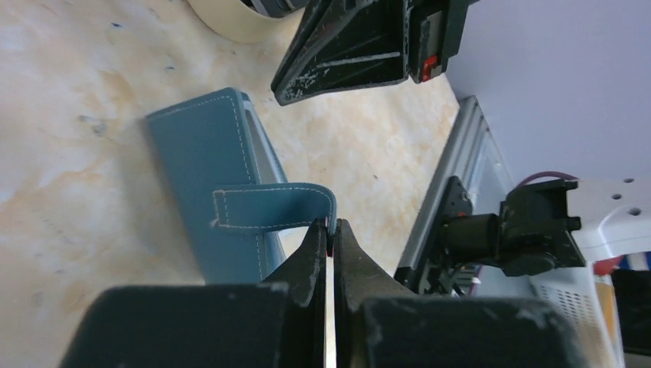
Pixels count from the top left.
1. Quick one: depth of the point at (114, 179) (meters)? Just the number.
0.177
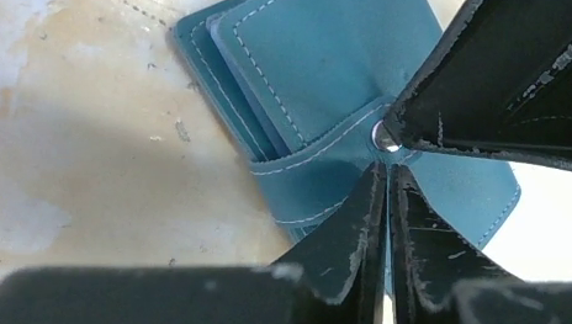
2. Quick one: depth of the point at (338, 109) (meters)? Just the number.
0.150
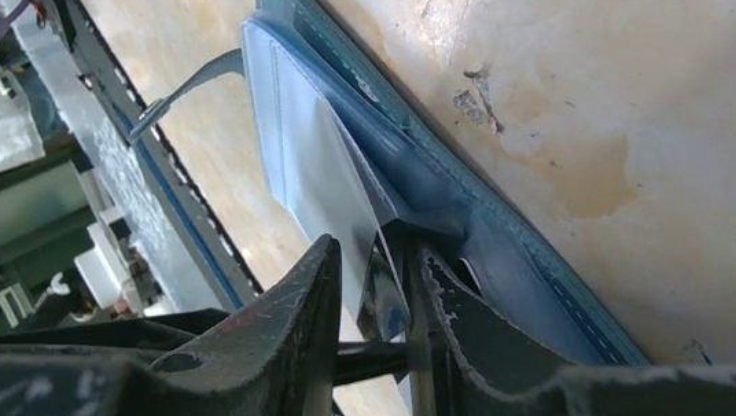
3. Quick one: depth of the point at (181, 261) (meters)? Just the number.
0.556
